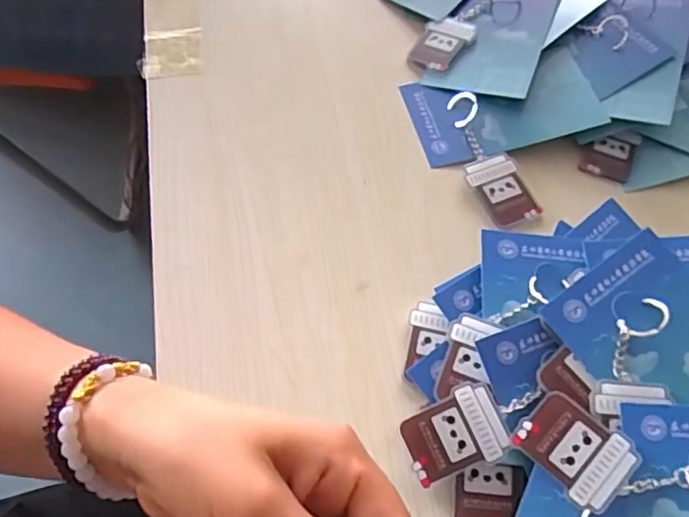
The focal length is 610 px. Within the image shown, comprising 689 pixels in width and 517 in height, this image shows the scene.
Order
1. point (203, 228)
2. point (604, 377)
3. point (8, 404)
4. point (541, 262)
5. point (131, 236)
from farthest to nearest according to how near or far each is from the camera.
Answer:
point (131, 236)
point (203, 228)
point (541, 262)
point (604, 377)
point (8, 404)

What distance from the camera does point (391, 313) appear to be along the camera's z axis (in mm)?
364

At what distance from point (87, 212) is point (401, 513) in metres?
1.139

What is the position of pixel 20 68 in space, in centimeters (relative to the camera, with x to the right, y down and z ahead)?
(-45.8, -26.9, 87.4)

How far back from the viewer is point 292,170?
426 mm

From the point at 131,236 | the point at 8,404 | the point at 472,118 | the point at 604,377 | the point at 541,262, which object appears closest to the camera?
the point at 8,404

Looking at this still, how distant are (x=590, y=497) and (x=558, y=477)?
0.017 metres

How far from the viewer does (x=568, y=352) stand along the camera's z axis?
0.322 m

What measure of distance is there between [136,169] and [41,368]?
1.057m

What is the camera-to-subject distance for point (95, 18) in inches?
30.64

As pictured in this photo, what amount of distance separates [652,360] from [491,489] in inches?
4.26

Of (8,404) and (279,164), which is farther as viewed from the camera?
(279,164)

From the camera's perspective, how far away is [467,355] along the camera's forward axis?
13.02 inches

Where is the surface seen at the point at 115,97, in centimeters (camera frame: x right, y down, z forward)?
(-45.7, -32.2, 123.1)

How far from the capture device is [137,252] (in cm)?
123.4

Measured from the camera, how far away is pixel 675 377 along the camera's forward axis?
1.024 ft

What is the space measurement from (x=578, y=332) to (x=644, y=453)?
0.067 meters

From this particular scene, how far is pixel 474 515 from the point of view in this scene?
305mm

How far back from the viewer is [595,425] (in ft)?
0.994

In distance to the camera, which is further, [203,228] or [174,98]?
[174,98]

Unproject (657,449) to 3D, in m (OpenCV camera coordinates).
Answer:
(0.154, 0.094, 0.297)

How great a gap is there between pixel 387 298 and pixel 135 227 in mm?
956

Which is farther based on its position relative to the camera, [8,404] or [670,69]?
[670,69]
